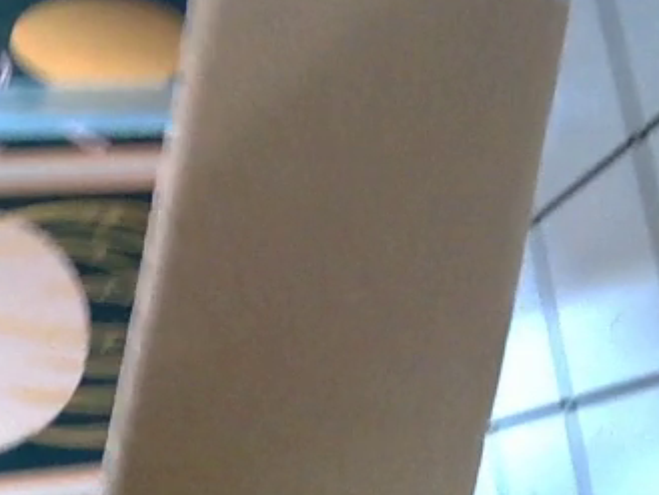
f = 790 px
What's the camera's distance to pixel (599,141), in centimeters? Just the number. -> 37.0
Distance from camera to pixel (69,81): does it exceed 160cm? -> Nope.
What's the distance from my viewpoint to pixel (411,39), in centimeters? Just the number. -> 10.9
